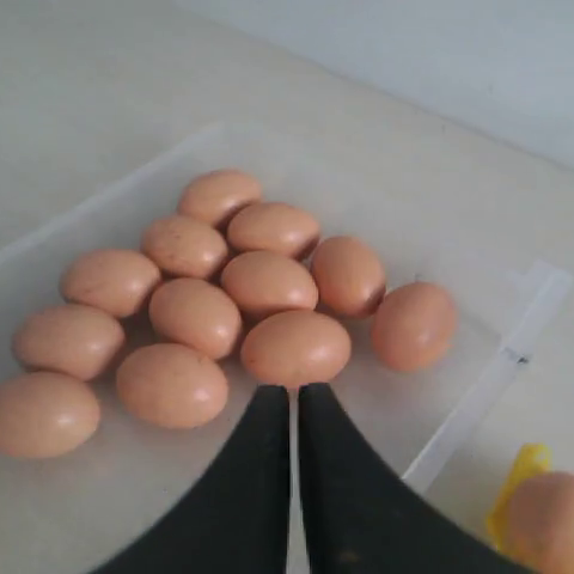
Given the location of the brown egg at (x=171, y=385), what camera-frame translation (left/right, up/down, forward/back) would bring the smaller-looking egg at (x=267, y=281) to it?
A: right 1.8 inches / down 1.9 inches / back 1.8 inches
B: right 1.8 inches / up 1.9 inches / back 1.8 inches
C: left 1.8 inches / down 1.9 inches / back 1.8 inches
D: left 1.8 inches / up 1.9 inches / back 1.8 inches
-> C
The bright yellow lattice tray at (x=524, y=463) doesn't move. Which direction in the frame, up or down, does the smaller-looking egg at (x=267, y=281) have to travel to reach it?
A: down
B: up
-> A
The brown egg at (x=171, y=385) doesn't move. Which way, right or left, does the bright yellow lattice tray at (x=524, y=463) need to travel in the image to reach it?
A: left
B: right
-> A
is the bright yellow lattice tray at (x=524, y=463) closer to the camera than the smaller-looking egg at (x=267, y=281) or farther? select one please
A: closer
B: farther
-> A
